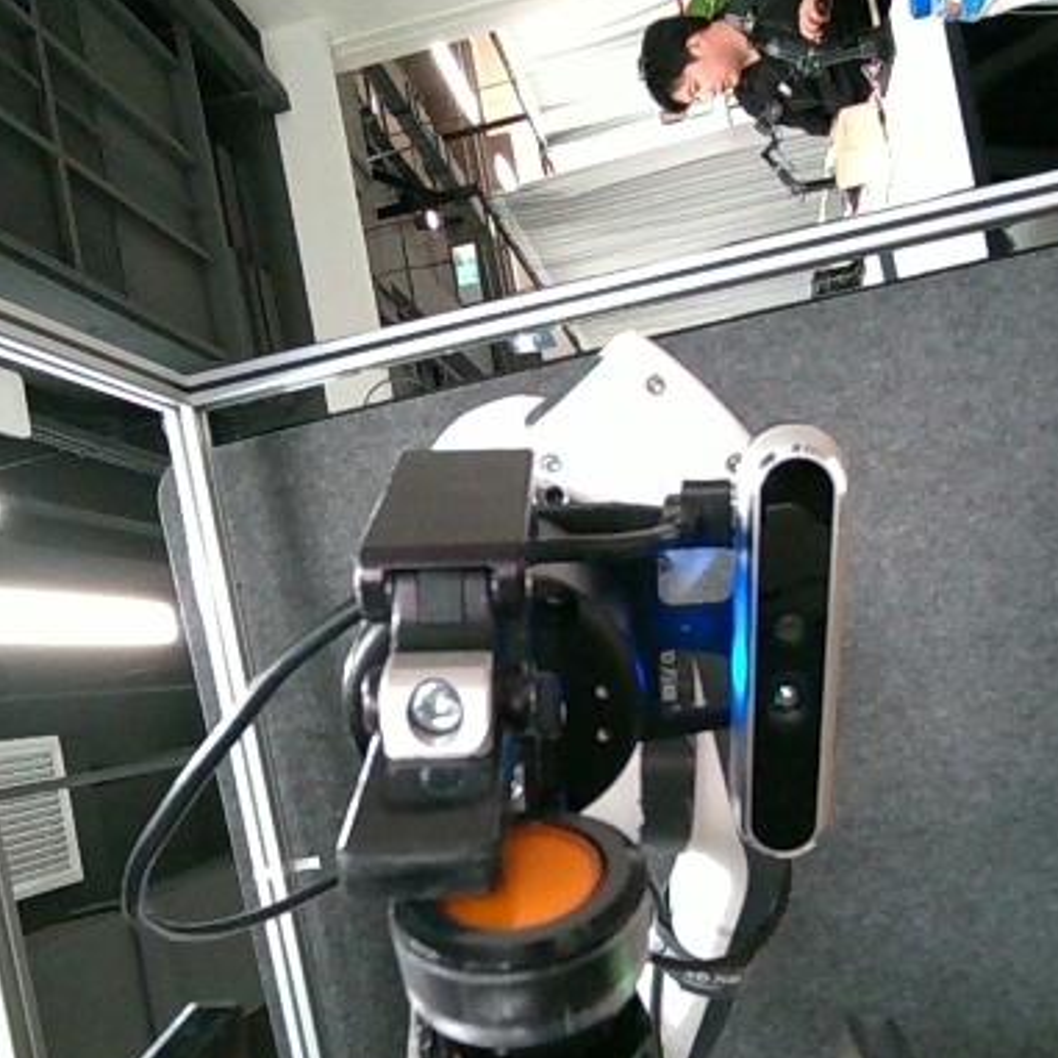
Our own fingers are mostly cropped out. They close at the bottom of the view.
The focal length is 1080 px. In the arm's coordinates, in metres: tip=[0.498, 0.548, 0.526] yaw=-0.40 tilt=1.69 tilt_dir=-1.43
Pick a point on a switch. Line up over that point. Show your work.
Switch: at (531, 939)
Going straight down, the gripper lands at: (582, 1038)
Gap right in the image ≈ -0.027 m
Gap up in the image ≈ 0.002 m
Image right, in the arm's axes = (cos(yaw), sin(yaw)) = (cos(-0.40), sin(-0.40)) = (0.921, -0.389)
Image up, in the arm's axes = (-sin(yaw), cos(yaw)) = (0.389, 0.921)
Move = gap right × image right + gap up × image up = -0.027 × (0.921, -0.389) + 0.002 × (0.389, 0.921) = (-0.024, 0.012) m
Target = tip + move = (0.498, 0.548) + (-0.024, 0.012) = (0.474, 0.560) m
Length of the move = √((-0.024)² + 0.012²) = 0.027 m
Lined up already (within 0.02 m)? 0.027 ≥ 0.02, so no
